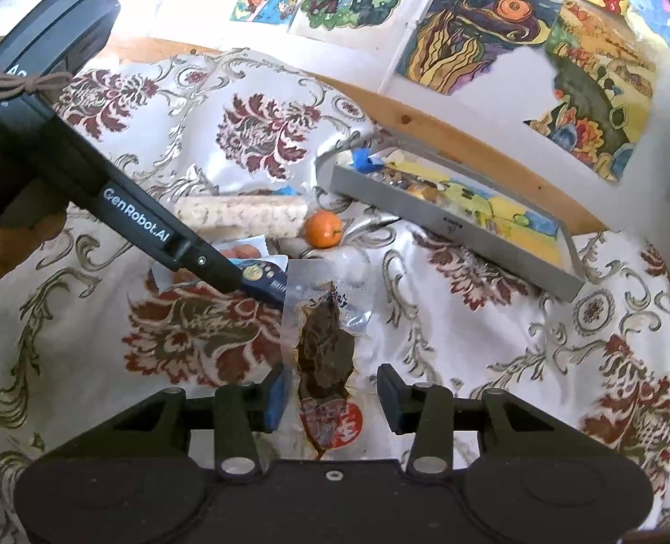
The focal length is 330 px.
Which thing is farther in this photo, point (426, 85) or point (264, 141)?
point (426, 85)

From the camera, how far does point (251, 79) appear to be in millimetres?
469

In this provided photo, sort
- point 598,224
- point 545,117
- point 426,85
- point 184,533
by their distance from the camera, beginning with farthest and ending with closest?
point 426,85 > point 545,117 > point 598,224 > point 184,533

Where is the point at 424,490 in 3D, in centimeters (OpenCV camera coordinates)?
(1.6, 3.9, 4.7)

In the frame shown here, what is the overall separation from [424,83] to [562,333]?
0.561 metres

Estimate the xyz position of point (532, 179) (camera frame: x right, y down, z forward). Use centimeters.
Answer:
(36.2, -17.7, 50.6)

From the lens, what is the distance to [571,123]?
1.592 feet

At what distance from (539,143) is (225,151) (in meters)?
0.585

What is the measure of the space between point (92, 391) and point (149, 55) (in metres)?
0.631

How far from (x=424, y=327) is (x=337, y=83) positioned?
560mm

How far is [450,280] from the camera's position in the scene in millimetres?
322

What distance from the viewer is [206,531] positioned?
1.39 inches

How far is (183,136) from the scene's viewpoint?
366 millimetres

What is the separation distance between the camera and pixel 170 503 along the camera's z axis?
3.9 centimetres

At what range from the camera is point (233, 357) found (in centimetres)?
20.3

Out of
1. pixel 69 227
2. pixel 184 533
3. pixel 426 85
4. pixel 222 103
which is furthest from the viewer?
pixel 426 85

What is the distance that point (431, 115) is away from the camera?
619mm

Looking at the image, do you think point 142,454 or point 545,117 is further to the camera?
point 545,117

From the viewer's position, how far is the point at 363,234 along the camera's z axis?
0.332 m

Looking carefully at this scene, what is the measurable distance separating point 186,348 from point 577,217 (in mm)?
639

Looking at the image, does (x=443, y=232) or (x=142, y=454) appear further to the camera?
(x=443, y=232)

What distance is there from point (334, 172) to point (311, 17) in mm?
565

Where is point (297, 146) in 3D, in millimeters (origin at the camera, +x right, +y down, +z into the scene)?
(-53, -178, 437)
